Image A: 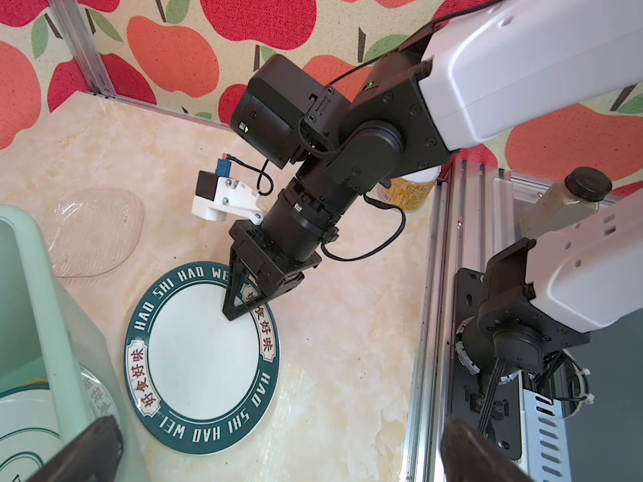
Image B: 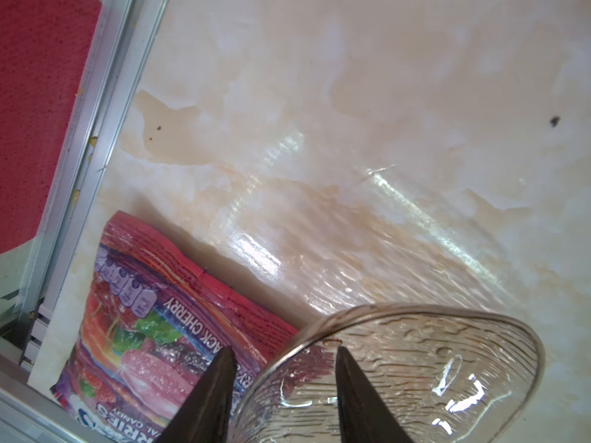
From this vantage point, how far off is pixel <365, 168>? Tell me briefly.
Somewhere near 11.1 centimeters.
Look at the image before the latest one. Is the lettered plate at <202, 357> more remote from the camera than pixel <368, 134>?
yes
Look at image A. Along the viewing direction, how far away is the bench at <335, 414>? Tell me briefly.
Close to 36.2 centimeters.
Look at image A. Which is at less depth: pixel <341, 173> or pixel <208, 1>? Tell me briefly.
Pixel <341, 173> is nearer the lens.
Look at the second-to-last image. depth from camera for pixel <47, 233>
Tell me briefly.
43.5 centimeters or so.
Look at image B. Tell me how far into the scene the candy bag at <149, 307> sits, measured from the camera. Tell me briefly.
The depth is 11.3 centimeters.
